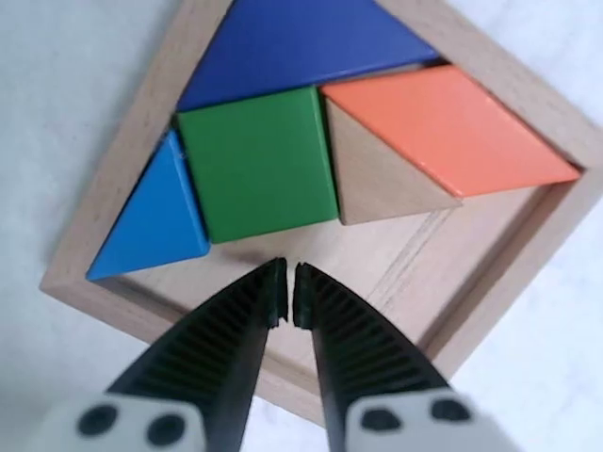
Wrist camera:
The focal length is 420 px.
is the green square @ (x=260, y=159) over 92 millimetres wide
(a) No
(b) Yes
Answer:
a
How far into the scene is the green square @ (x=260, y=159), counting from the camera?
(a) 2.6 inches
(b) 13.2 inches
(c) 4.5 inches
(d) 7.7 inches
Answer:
c
